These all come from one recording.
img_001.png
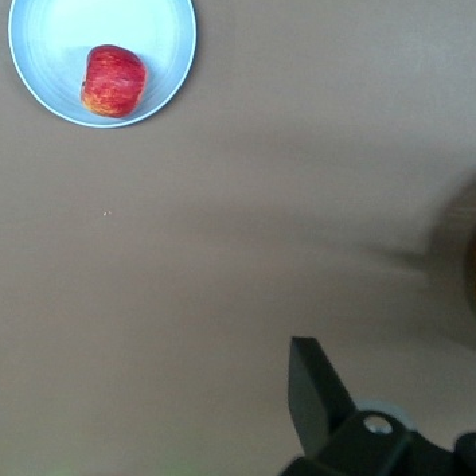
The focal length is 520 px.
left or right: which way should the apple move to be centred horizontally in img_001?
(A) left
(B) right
B
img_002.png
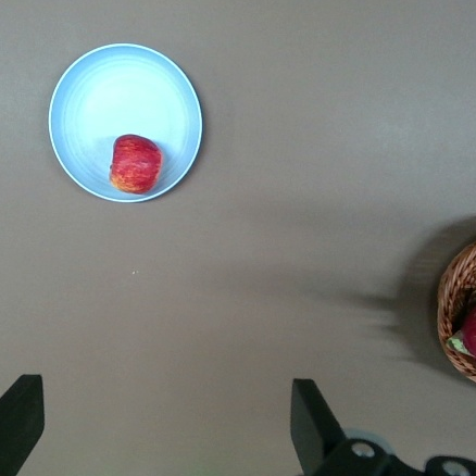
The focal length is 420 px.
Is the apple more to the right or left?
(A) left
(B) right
A
